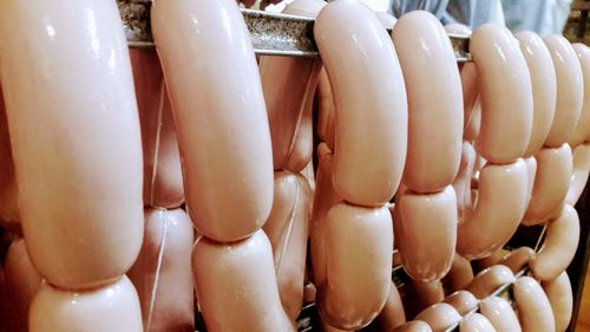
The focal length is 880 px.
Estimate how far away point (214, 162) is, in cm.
44.1
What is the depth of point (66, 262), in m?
0.41
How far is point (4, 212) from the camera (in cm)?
47.5
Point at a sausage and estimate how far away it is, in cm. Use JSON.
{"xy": [428, 101], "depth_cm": 53.2}
